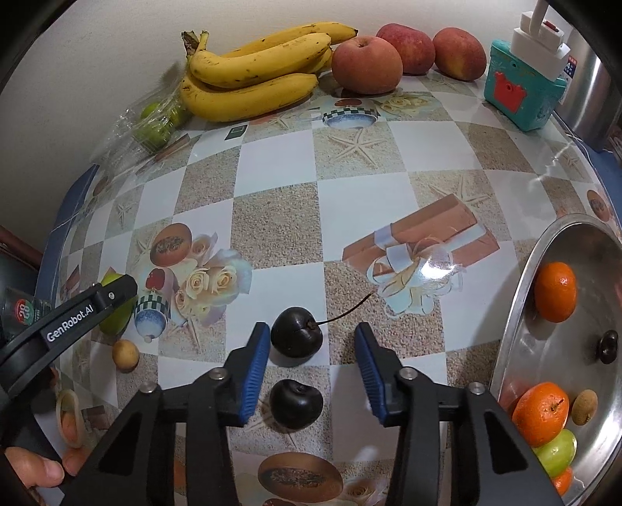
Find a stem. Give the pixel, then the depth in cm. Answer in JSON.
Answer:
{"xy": [348, 312], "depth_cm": 13.1}

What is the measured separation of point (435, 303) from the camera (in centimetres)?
12.1

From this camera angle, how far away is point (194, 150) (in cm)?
21.5

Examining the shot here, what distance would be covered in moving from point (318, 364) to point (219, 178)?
168 millimetres

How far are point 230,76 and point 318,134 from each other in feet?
0.386

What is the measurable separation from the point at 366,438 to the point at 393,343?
0.187 feet

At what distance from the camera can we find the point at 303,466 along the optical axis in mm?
104

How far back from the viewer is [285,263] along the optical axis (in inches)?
5.86

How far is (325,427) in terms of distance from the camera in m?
0.112

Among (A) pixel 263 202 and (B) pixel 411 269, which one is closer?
(B) pixel 411 269

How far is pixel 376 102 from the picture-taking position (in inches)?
7.22

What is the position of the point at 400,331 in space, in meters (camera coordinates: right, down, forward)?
(0.050, 0.035, 0.121)

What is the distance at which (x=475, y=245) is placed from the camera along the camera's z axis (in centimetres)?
12.4

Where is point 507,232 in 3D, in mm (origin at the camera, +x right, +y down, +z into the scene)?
(135, -24, 120)

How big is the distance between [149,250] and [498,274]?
0.276 meters

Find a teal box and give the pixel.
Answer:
(521, 91)

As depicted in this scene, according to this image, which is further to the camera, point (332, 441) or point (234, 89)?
point (234, 89)

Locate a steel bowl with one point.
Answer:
(517, 295)

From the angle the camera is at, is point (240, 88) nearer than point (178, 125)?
Yes

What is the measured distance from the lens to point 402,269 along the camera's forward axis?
13.1 centimetres
